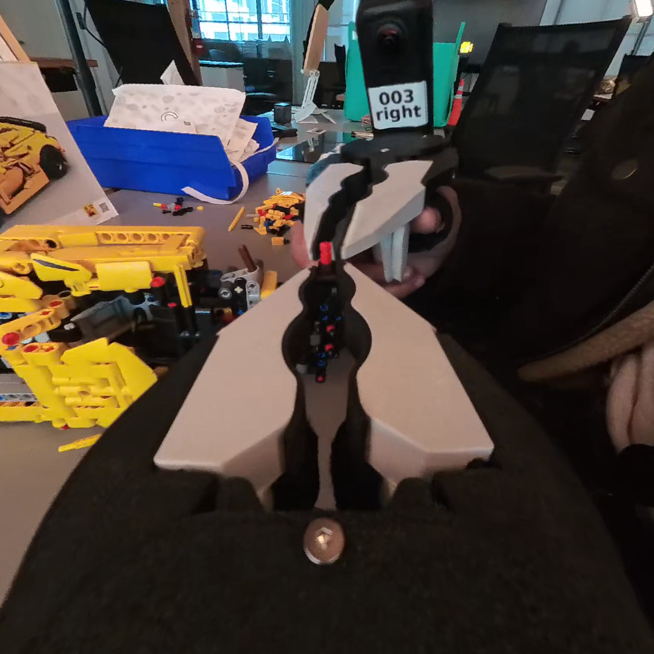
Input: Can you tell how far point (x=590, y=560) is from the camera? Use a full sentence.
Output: Looking through the camera, point (x=590, y=560) is about 2.1 inches away.
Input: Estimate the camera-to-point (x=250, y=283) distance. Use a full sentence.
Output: The estimated depth of point (x=250, y=283) from the camera is 7.7 inches.
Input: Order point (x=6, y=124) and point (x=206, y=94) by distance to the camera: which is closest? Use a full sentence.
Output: In the comparison between point (x=6, y=124) and point (x=206, y=94), the closer to the camera is point (x=6, y=124).
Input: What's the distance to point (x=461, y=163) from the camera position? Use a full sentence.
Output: In camera coordinates, point (x=461, y=163) has a depth of 48.7 inches.
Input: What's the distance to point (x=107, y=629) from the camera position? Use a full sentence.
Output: The depth of point (x=107, y=629) is 1.8 inches.
